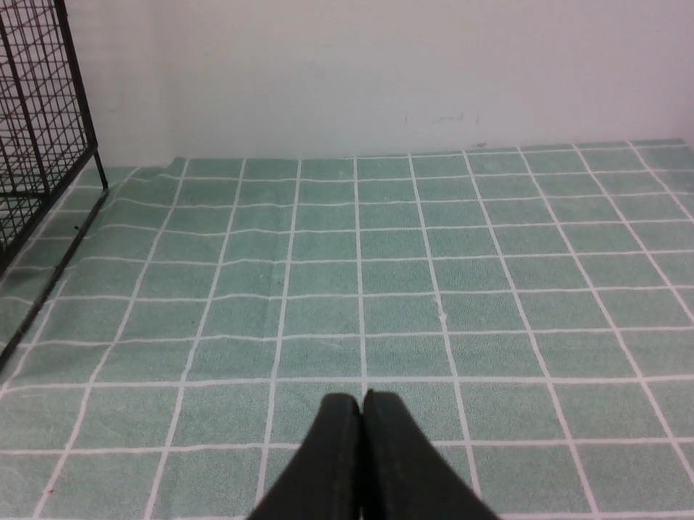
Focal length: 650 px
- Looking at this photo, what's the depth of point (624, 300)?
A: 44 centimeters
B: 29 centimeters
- A
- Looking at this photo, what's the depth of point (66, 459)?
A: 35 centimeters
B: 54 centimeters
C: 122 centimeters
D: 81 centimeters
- A
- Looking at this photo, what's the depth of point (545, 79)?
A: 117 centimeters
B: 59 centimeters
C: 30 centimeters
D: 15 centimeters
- B
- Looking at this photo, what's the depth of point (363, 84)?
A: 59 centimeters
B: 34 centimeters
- A
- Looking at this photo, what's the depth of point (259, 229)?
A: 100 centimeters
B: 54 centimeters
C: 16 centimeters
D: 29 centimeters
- B
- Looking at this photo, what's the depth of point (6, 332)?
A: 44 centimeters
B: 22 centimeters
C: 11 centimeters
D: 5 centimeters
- A
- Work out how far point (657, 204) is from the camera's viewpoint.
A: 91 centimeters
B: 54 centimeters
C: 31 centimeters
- B
